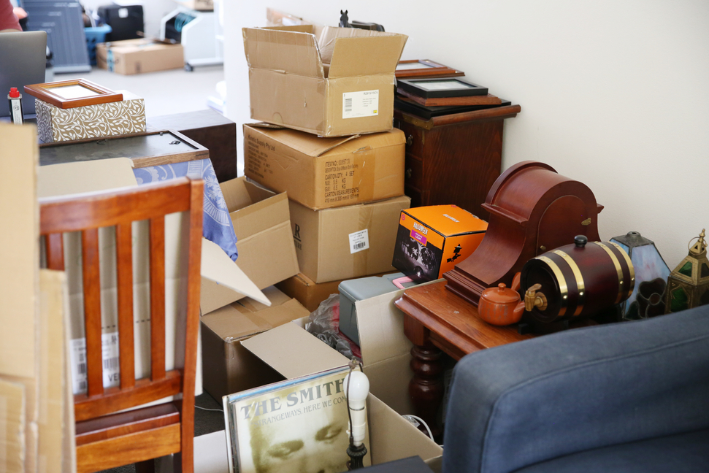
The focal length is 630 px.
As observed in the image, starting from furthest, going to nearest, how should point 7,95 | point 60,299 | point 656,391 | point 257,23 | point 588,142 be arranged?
point 257,23
point 7,95
point 588,142
point 656,391
point 60,299

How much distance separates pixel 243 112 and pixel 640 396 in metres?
3.20

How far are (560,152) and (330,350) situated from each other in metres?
0.96

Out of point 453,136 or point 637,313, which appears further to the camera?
point 453,136

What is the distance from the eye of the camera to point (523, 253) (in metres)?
1.52

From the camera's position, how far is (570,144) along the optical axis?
195 centimetres

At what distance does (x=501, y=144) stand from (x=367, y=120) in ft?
1.66

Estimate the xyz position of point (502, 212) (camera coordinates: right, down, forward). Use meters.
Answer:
(0.37, -0.06, 1.55)

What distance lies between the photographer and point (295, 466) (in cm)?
152

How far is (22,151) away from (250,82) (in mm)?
1437

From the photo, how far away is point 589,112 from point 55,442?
1622 mm

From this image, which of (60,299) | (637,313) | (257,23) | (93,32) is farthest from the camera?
(93,32)

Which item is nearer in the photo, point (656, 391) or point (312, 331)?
point (656, 391)

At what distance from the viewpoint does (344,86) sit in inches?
75.9

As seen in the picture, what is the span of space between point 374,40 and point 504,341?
3.27 feet

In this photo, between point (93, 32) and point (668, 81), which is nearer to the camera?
point (668, 81)

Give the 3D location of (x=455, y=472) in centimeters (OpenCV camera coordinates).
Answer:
(18, 42, 111)

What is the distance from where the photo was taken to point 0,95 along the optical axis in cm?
248

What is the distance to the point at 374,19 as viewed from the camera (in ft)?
8.94

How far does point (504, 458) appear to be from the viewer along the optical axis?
3.50 feet

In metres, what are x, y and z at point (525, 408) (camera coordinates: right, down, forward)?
(0.29, 0.29, 1.05)

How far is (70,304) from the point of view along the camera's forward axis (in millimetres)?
982

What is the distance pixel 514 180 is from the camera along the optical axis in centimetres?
158
